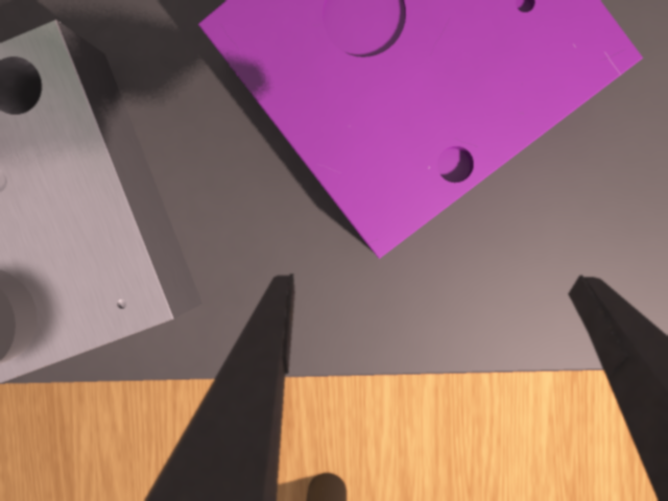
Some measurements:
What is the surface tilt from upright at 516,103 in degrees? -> 90°
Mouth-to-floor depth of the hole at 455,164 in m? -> 0.007 m
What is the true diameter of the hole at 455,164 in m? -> 0.018 m
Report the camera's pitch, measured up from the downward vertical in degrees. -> 4°
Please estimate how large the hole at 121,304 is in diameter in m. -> 0.005 m
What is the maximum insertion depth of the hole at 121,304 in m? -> 0.003 m
